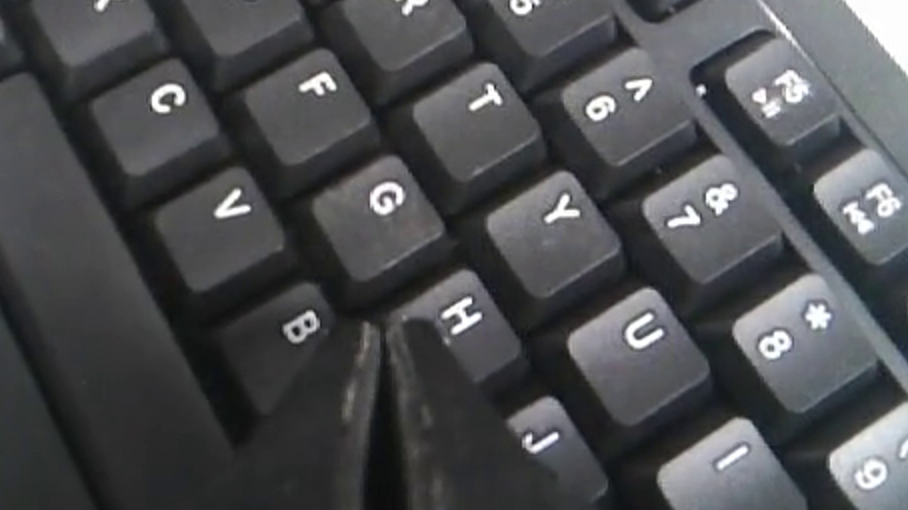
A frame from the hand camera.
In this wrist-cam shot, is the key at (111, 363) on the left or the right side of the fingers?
Left

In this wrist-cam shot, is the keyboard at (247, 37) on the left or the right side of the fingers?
Left

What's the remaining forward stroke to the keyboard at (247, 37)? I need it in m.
Approx. 0.039 meters

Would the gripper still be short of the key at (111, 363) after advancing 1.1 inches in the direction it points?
No

